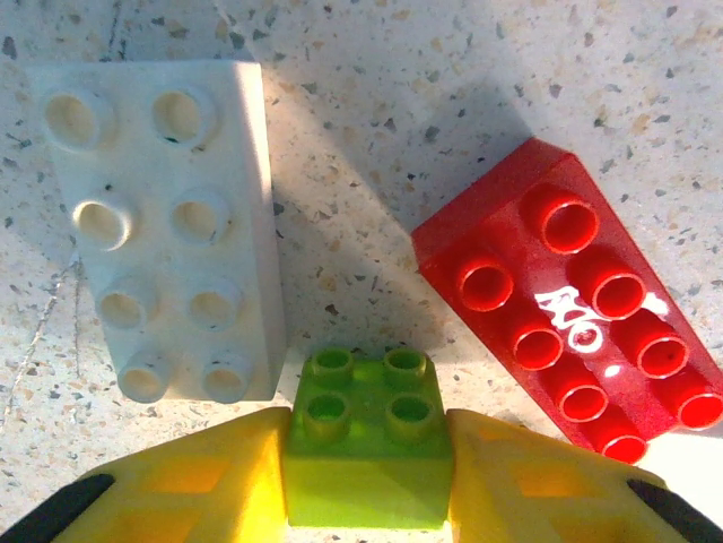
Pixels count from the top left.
How far from the camera would you say the surface at (273, 276) is? 93 millimetres or so.
How far does the surface at (661, 225) lie from the point of view of this shot? The surface at (661, 225) sits about 92 millimetres away.
Camera distance of the white brick at (159, 216)? Depth: 73 millimetres.
More than 100 millimetres between the camera and the red brick at (571, 307)? Answer yes or no. no
Give the 3D distance separating the lime green brick at (364, 447) and the white brick at (159, 216). Around 55 millimetres.
What's the camera depth reading for the lime green brick at (364, 447)? Somewhere near 82 millimetres.
Is the surface at (471, 394) or is the surface at (559, 336) the farther one from the camera? Farther: the surface at (471, 394)
